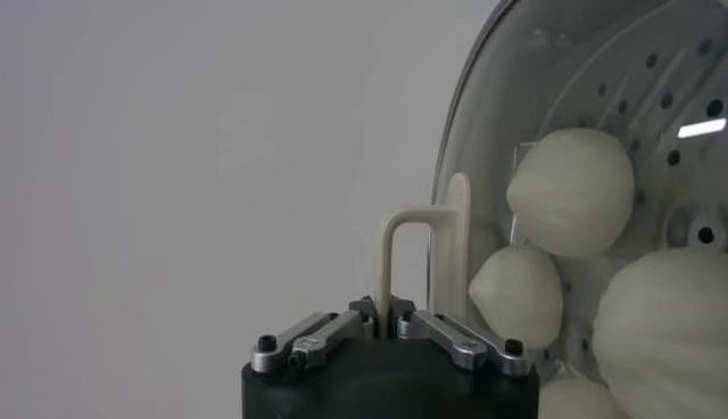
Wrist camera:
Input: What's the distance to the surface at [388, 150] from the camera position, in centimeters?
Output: 49.0 cm
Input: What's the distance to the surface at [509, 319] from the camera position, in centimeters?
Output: 24.2 cm
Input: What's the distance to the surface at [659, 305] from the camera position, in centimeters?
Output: 12.9 cm
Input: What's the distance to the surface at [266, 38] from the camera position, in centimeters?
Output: 48.3 cm
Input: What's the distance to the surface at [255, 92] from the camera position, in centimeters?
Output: 48.3 cm
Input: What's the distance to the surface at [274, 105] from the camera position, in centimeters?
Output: 48.4 cm
